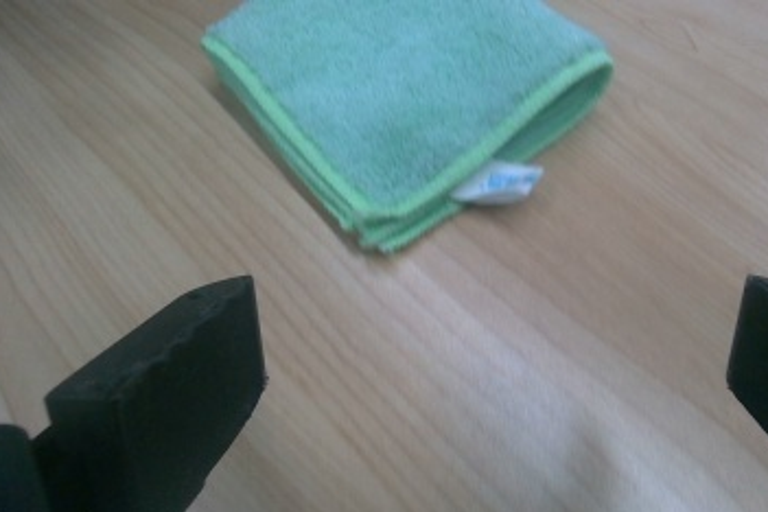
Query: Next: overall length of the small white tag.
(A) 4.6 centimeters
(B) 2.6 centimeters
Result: B
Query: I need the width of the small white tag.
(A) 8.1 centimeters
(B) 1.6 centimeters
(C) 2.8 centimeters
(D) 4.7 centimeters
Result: B
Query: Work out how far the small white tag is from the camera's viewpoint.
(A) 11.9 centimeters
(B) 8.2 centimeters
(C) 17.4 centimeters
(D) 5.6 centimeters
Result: C
